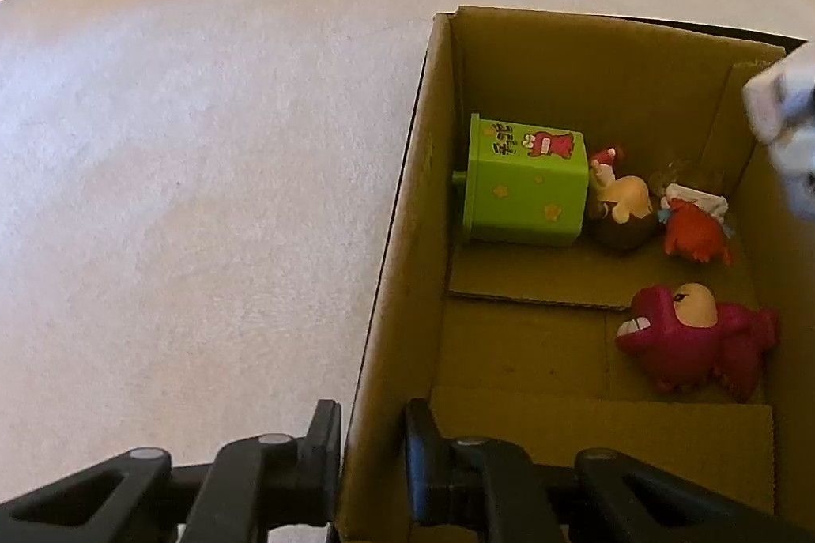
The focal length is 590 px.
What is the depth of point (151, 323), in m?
0.273
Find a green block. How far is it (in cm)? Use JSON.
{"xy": [524, 178], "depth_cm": 21.6}
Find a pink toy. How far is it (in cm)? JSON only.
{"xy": [687, 338], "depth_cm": 18.7}
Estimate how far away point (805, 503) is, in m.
0.145
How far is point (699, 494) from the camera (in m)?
0.074
